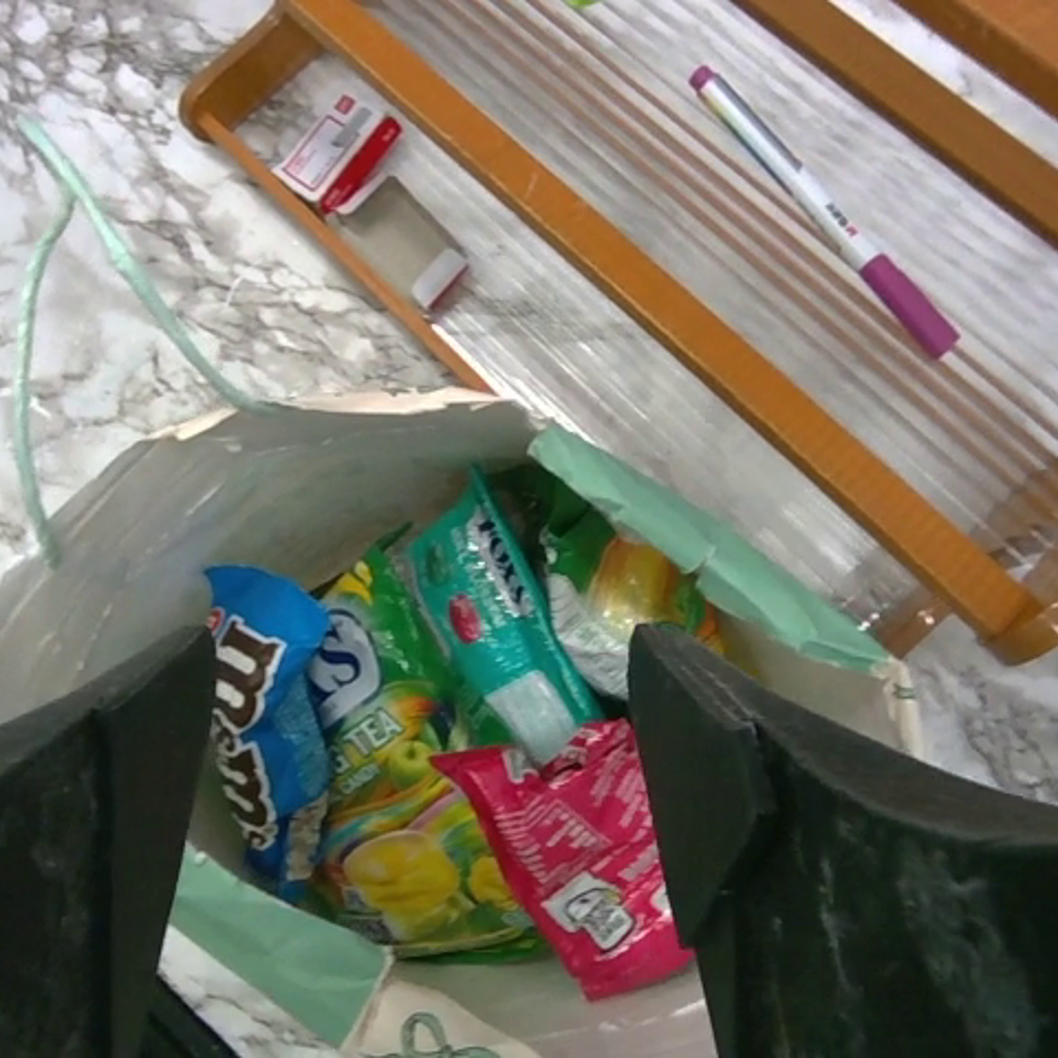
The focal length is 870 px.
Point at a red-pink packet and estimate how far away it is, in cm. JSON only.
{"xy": [569, 827], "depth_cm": 25.4}
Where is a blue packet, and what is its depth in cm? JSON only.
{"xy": [270, 627], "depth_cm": 28.0}
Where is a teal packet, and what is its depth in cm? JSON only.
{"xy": [474, 583], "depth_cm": 31.5}
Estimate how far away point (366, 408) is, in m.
0.218
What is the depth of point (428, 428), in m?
0.268
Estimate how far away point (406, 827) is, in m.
0.298
